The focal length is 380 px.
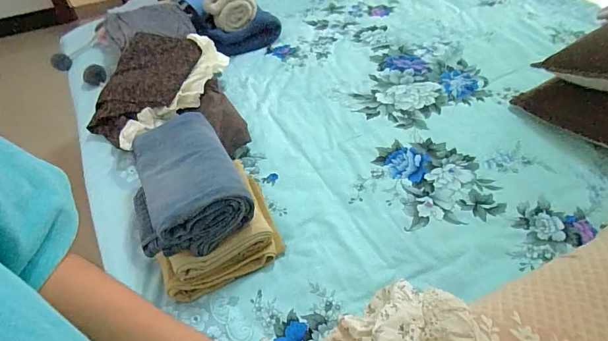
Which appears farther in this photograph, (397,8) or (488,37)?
(397,8)

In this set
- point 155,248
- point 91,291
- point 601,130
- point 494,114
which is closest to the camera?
point 91,291

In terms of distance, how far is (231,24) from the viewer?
128.1 cm

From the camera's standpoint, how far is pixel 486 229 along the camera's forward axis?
0.769 m

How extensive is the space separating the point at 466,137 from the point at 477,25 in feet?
1.902

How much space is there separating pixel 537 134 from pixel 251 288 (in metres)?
0.776

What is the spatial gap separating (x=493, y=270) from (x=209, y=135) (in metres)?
0.610

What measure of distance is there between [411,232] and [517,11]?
40.63 inches

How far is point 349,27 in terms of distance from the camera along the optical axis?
1385mm

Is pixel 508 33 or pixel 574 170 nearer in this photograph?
pixel 574 170

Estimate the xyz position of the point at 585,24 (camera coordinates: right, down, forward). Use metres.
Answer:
(0.923, -0.481, 1.245)

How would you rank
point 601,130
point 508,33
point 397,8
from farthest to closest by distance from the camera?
point 397,8 → point 508,33 → point 601,130

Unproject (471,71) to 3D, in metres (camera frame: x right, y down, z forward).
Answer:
(0.510, -0.301, 1.155)

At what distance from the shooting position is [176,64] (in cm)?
106.4

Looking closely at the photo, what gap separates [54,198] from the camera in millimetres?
322

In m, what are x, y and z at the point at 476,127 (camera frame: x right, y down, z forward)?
(0.446, -0.112, 0.982)

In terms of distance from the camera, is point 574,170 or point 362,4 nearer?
point 574,170

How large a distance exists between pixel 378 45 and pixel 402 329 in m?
1.089

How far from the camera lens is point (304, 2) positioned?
1.562 meters

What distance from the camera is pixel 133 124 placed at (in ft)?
3.082

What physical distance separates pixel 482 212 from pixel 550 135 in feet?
1.015

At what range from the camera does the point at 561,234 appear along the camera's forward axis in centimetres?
75.4

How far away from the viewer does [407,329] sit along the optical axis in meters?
0.402
